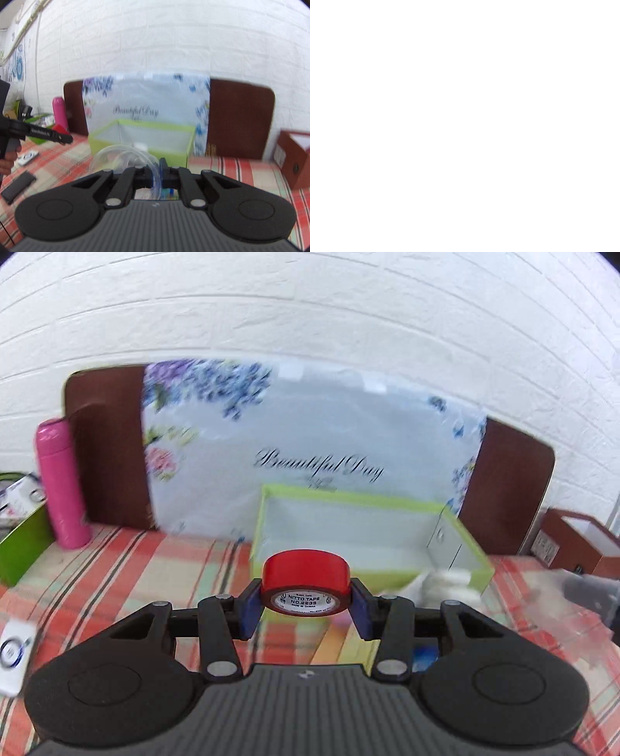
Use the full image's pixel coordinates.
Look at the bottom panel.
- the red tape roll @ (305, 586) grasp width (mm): 42
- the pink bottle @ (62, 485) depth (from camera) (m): 0.291
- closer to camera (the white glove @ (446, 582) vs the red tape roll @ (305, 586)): red tape roll
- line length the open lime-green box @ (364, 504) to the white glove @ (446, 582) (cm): 18.4
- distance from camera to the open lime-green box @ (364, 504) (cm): 39.4
